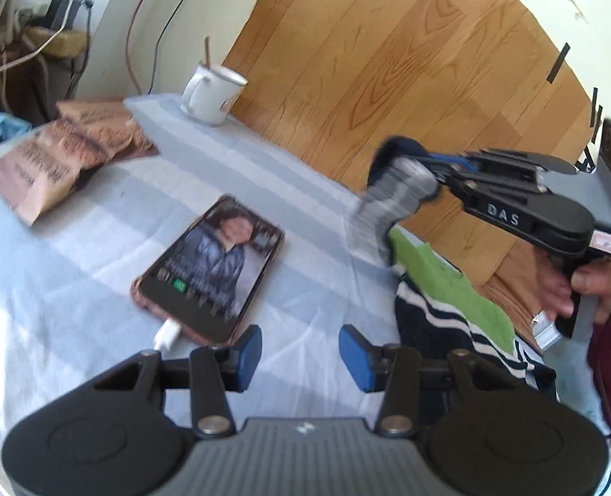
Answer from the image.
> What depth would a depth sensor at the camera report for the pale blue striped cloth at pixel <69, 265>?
approximately 7 inches
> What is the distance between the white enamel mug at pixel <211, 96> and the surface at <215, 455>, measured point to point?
approximately 19 inches
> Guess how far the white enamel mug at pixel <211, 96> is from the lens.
approximately 17 inches
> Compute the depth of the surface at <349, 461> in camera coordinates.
approximately 2 inches
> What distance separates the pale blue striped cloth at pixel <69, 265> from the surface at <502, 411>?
approximately 10 inches
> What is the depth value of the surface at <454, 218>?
approximately 25 inches
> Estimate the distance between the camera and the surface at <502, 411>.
approximately 2 inches
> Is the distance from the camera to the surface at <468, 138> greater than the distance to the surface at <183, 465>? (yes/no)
yes
